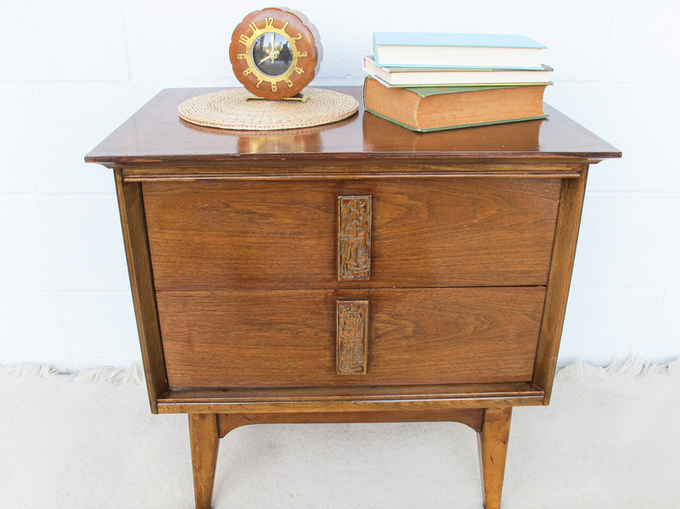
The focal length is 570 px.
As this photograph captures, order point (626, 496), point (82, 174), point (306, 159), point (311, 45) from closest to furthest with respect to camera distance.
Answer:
point (306, 159) < point (311, 45) < point (626, 496) < point (82, 174)

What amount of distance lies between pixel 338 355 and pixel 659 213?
2.92 feet

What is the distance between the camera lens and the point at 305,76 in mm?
909

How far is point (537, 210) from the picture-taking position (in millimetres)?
792

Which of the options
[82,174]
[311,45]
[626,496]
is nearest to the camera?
[311,45]

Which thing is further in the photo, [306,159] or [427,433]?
[427,433]

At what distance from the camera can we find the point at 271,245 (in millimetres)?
800

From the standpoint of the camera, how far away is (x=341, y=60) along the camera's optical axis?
3.83 ft

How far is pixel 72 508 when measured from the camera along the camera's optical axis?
1.05 meters

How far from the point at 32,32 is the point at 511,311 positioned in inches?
41.3

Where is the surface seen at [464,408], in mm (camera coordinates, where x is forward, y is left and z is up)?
(999, -218, -269)

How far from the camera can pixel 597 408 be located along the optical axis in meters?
1.29

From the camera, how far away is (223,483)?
1110 millimetres

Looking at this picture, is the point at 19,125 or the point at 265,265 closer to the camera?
the point at 265,265

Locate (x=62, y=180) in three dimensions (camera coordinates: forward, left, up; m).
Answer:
(1.26, 0.60, 0.16)

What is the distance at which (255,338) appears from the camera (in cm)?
86

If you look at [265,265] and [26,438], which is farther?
[26,438]

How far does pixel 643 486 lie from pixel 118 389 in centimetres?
115

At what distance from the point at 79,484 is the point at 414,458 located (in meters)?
0.65

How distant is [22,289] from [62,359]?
20 cm

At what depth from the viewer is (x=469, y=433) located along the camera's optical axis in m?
1.22

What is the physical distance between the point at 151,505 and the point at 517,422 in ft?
2.52

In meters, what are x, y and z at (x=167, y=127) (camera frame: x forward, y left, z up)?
(0.85, 0.25, 0.19)
